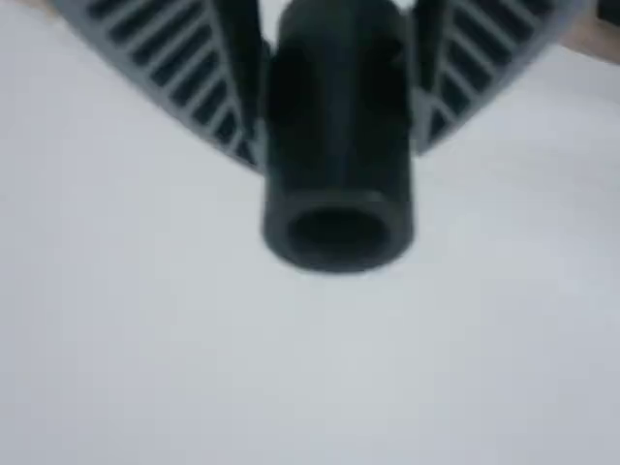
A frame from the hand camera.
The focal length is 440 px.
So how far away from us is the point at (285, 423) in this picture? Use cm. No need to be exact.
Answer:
In camera coordinates, the point at (285, 423) has a depth of 26 cm.
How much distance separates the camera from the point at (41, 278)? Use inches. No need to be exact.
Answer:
The point at (41, 278) sits 9 in from the camera.
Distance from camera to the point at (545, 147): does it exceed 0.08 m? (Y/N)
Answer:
Y.
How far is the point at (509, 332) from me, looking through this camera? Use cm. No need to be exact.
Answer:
The point at (509, 332) sits 23 cm from the camera.
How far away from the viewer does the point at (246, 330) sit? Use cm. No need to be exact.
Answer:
The point at (246, 330) has a depth from the camera of 24 cm.
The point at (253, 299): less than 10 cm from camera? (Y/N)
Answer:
N.
